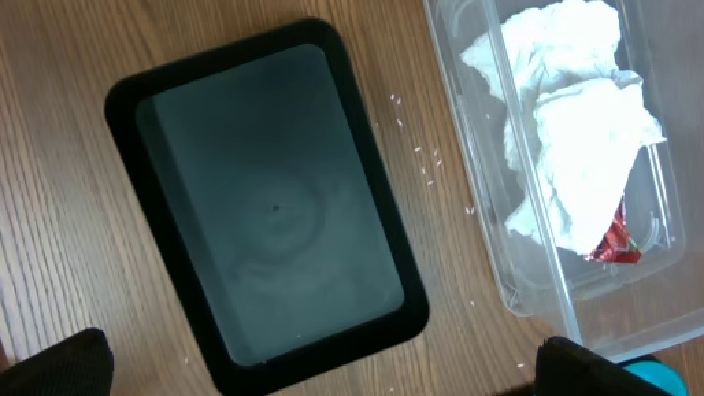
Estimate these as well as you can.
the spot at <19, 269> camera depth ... 35.3 centimeters
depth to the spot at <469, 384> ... 43.4 centimeters
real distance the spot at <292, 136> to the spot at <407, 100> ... 10.6 centimeters
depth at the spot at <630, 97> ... 35.7 centimeters
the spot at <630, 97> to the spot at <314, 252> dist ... 28.3 centimeters
